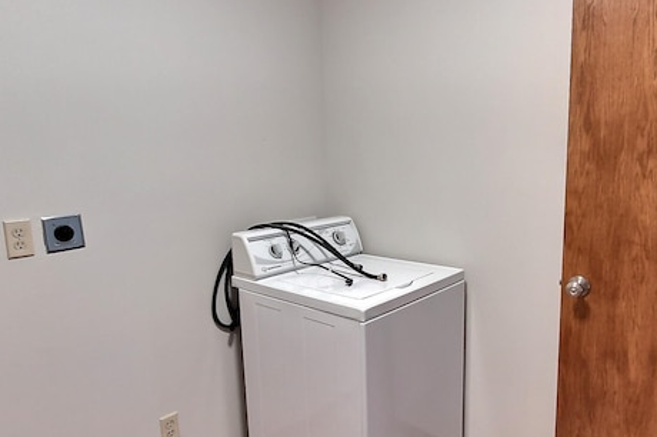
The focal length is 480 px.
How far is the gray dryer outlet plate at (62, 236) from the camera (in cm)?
147.0
